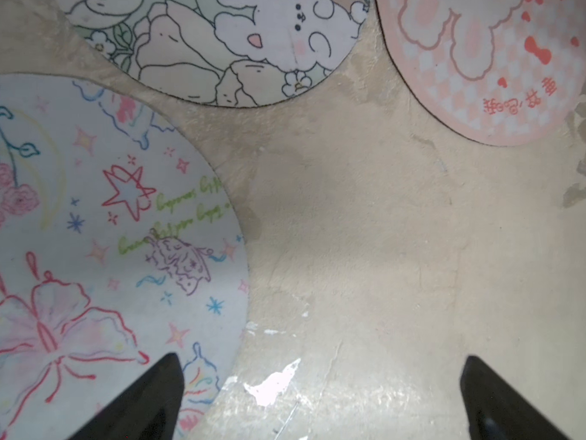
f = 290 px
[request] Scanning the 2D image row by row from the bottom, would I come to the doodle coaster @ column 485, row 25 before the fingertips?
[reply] No.
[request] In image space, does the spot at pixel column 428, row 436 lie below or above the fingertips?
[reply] The spot at pixel column 428, row 436 appears below the fingertips in the picture.
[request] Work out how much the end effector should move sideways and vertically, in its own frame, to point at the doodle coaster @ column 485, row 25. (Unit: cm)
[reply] It's 10.4cm right and 10.5cm up in the gripper's frame.
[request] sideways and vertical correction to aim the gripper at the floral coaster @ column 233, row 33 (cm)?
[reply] Translate 5.0cm left and 9.7cm up.
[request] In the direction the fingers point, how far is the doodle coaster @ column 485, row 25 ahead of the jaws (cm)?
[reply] 15.9cm or so.
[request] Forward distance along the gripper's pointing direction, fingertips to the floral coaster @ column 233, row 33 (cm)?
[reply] Around 10.9cm forward.
